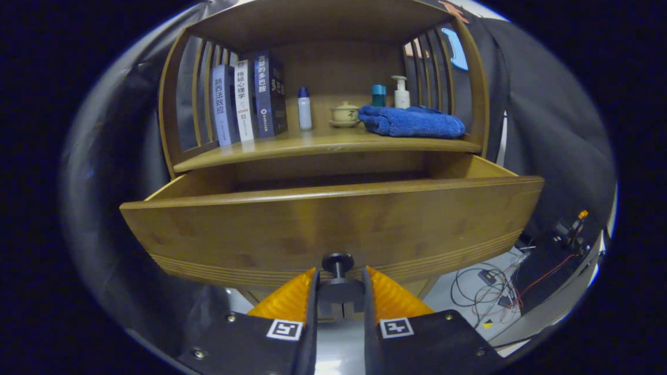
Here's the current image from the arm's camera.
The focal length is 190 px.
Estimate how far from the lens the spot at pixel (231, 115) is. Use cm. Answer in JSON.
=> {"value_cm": 37.8}
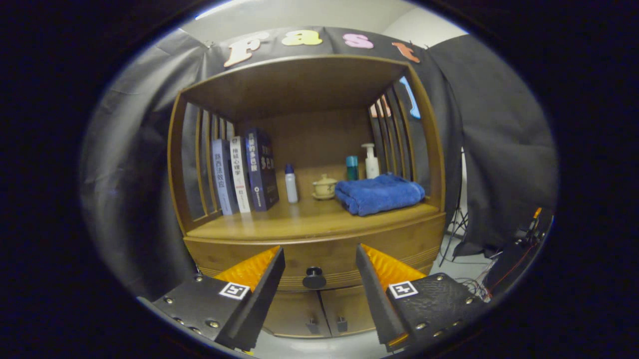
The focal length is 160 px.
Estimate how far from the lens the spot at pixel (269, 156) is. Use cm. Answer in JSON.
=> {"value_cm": 53.1}
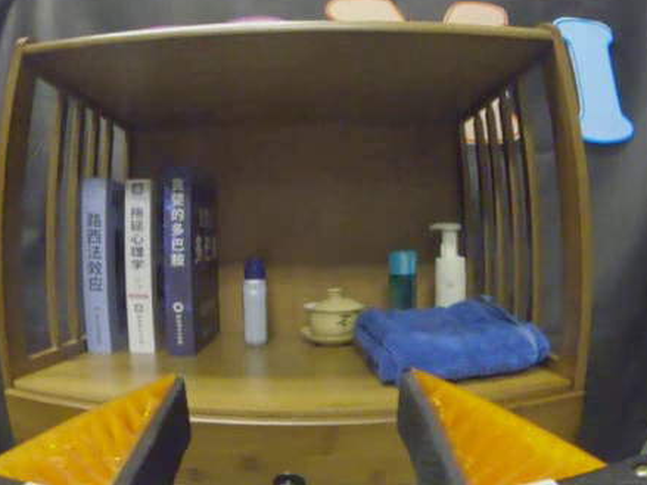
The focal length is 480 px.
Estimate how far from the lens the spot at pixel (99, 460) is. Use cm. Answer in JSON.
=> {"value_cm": 8.9}
